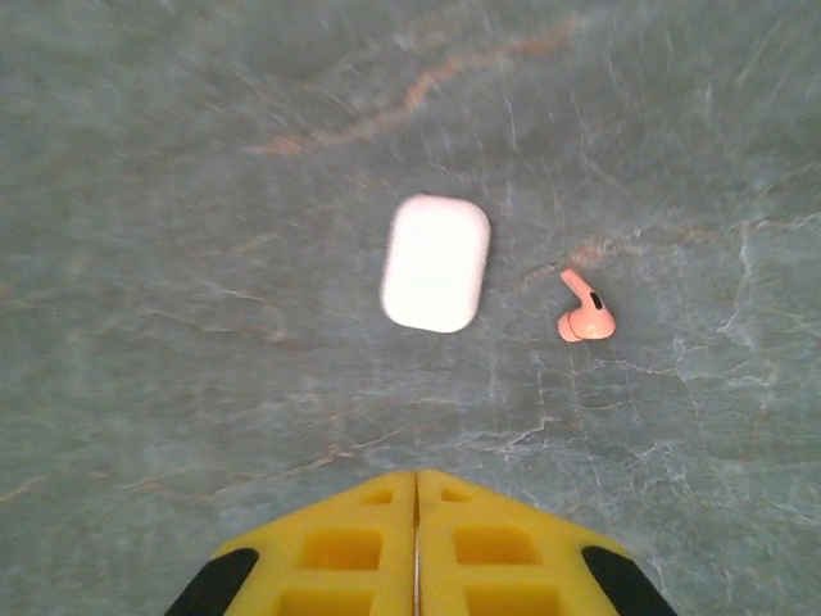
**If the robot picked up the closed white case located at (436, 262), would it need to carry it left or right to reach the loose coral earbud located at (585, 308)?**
right

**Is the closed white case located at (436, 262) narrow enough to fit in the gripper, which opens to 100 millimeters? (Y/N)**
Y

